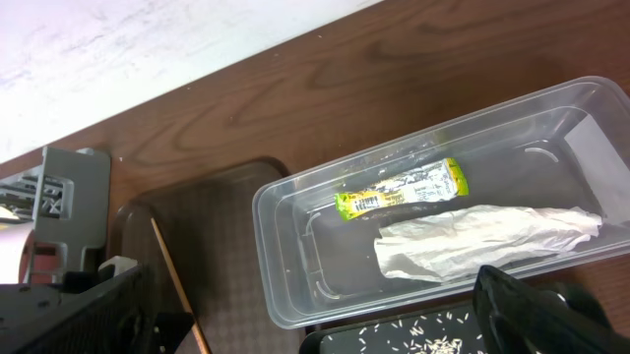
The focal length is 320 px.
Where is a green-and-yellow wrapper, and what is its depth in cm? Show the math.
Position in the image: (403, 187)
Endpoints: (335, 206), (464, 174)
Span in pixels = √((464 − 335)² + (206 − 174)²) = 133 px
Actual span ≈ 13.6 cm
Distance from the camera = focal length × actual span / span in pixels = 320 × 13.6 / 133 = 32.7 cm
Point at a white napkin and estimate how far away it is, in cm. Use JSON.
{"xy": [481, 237], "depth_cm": 30.7}
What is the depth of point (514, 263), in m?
0.306
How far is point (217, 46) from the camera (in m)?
0.481
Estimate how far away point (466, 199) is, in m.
0.344
